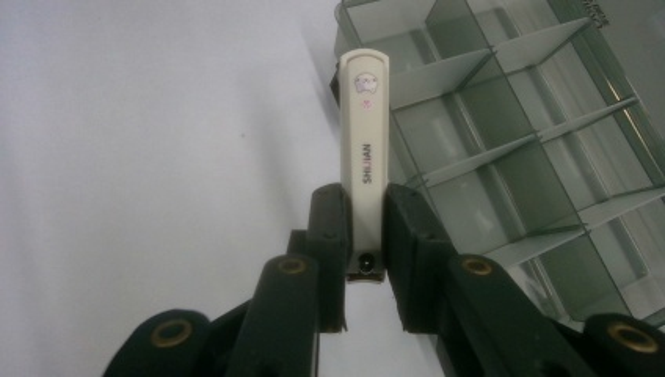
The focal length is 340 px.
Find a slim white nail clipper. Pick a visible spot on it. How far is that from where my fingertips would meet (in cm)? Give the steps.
Where the fingertips would meet: pixel (358, 208), depth: about 11.2 cm
Slim white nail clipper: pixel (363, 63), depth: about 8.4 cm
Forward = object depth - fingertip depth = 8.4 - 11.2 = -2.8 cm
Right of the fingertips: about -0.1 cm
Down from the fingertips: about -3.7 cm
Distance = sqrt(forward^2 + right^2 + down^2) = sqrt((-2.8)^2 + (-0.1)^2 + (-3.7)^2) = 4.6 cm
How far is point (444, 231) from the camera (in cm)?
7.5
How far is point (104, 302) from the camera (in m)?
0.16
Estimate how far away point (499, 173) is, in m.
0.20
